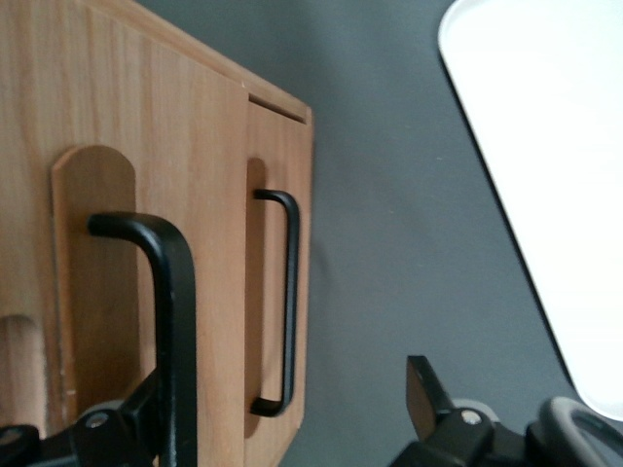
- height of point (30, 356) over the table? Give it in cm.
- About 29.3 centimetres
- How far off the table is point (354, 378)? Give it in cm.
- About 0.0 centimetres
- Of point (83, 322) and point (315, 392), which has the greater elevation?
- Point (83, 322)
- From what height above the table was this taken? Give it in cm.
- About 36.8 centimetres
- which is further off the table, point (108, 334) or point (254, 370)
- Point (108, 334)
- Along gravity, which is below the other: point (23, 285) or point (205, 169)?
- Point (205, 169)
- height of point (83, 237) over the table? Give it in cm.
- About 27.4 centimetres
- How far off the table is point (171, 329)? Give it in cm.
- About 27.8 centimetres
